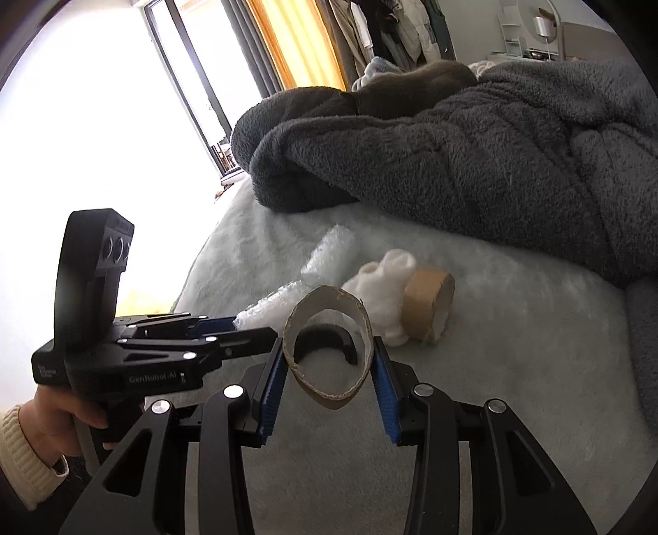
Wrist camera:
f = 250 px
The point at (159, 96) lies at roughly 127.5 centimeters from the camera.
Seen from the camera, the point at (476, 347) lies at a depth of 14.3 centimeters.
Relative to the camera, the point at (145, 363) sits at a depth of 9.0 centimeters.
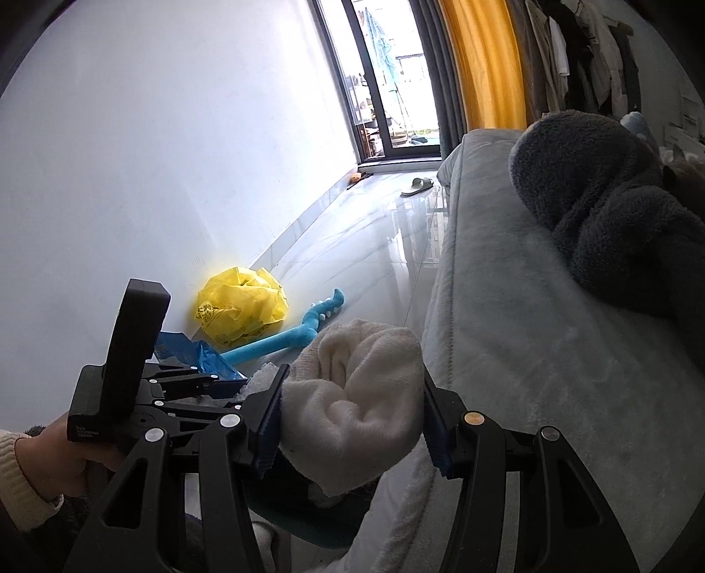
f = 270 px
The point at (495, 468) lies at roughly 5.1 centimeters from the camera.
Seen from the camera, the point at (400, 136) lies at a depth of 194.7 centimeters.
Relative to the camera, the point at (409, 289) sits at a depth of 92.2 centimeters.
